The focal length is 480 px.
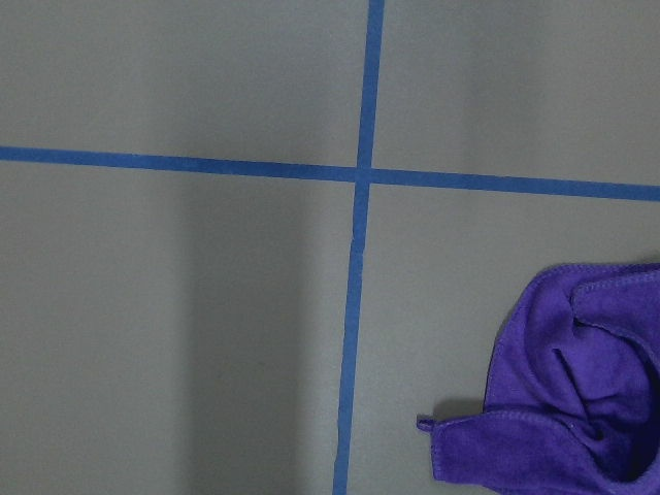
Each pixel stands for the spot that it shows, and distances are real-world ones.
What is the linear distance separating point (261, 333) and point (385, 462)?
12.8 cm

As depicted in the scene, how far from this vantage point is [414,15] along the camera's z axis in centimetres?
31.0

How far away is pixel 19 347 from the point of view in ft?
1.174

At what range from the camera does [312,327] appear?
33.6 cm

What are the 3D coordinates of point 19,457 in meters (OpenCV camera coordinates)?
(-0.241, 0.164, 0.367)

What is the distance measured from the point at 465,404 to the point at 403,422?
0.148ft

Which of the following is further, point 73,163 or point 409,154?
point 73,163

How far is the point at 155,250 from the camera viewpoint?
34.1 cm

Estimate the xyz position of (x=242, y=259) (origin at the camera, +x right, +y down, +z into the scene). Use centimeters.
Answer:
(-6.2, 0.9, 33.6)

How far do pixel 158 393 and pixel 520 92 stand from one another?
328 millimetres

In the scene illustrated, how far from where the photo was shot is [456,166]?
1.040 ft

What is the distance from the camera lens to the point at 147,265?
34.3 centimetres

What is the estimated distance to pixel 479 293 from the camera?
32.5cm

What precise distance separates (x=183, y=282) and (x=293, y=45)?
0.180 metres

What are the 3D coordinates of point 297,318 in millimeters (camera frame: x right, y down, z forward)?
(-24, 51, 337)

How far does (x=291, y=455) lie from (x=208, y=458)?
0.204 feet

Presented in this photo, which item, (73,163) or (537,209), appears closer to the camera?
(537,209)

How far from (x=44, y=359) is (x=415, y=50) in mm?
347

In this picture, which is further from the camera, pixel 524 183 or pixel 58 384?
pixel 58 384

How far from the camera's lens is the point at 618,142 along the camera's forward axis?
0.307 metres

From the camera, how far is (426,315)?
1.080 ft
